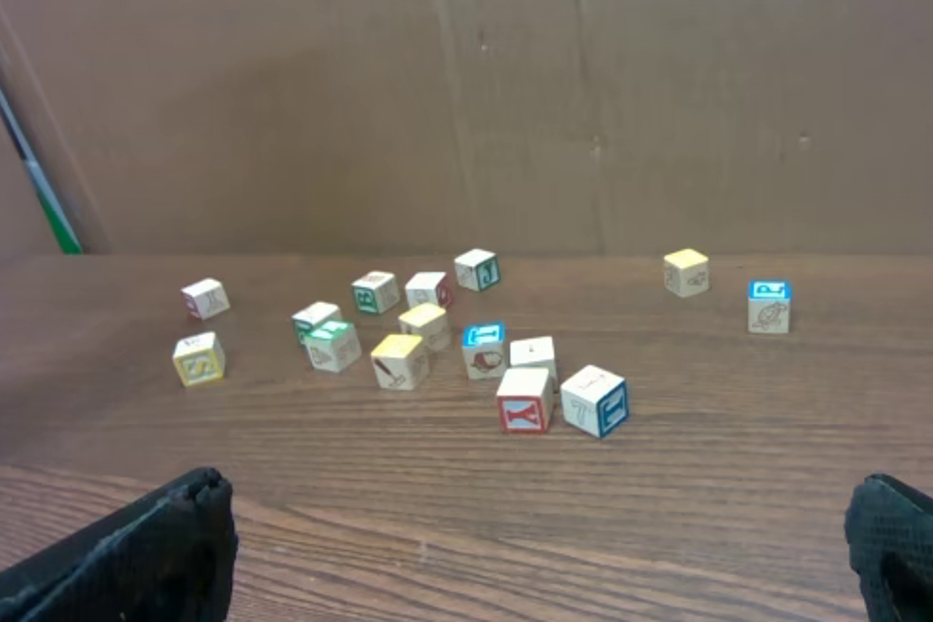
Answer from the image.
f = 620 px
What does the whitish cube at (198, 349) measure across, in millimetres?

36 mm.

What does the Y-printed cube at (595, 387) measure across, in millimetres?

41 mm.

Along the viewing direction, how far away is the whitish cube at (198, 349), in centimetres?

50.5 cm.

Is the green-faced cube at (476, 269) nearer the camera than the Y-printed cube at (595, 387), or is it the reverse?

The Y-printed cube.

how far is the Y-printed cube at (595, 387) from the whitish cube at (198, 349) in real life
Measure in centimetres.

33.9 cm.

